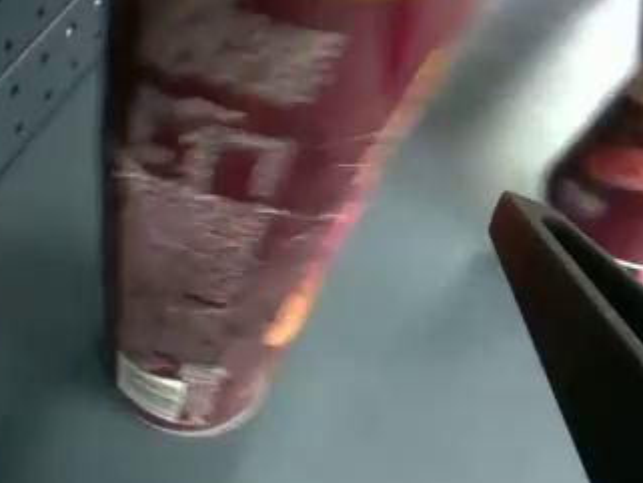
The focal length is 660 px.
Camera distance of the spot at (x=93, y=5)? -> about 314 millimetres
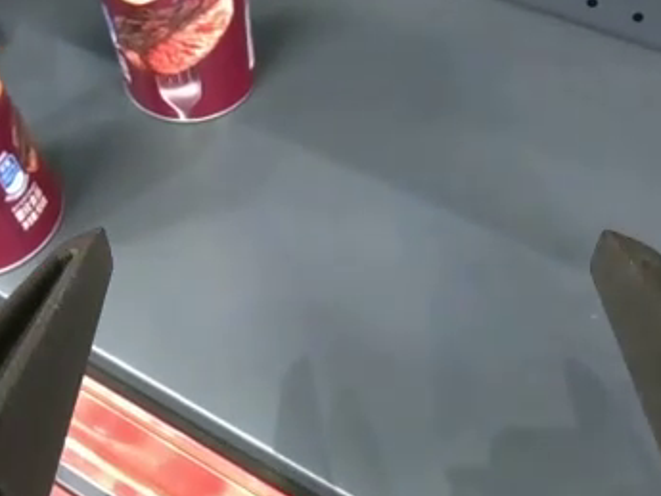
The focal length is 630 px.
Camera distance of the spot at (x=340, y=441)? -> about 211 millimetres
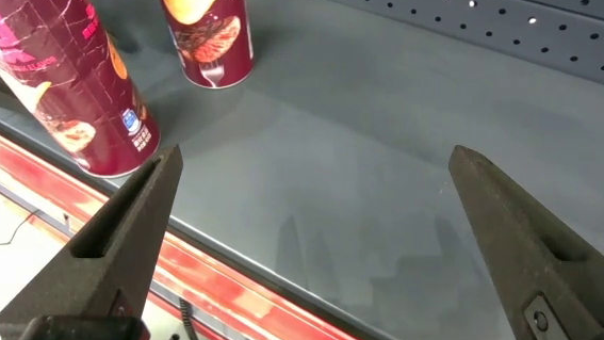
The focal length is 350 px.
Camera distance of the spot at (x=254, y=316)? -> about 218 millimetres
